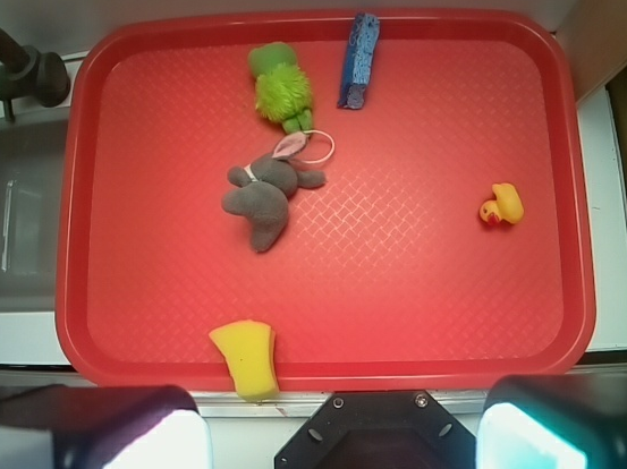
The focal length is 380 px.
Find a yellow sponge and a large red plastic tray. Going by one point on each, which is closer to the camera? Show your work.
Yellow sponge: at (246, 357), depth ≈ 25.4 cm
Large red plastic tray: at (528, 147), depth ≈ 30.0 cm
Comparison: 25.4 < 30.0
Closer to the camera: yellow sponge
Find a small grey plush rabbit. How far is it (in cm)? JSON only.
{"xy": [264, 195], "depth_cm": 25.7}
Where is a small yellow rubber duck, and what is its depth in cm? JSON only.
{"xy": [502, 205], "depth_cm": 27.3}
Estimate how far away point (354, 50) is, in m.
0.287
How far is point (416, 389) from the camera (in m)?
0.273
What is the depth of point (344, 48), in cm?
31.1
